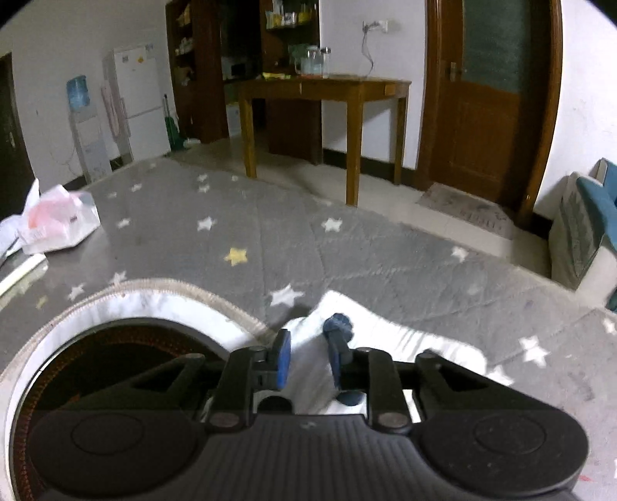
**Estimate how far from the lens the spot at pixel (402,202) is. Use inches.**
69.6

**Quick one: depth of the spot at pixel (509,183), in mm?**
1611

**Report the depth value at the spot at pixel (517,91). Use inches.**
48.5

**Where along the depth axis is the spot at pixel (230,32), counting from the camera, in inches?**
99.2

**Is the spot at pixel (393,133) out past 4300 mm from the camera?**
No

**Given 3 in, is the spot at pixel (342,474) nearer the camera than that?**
Yes

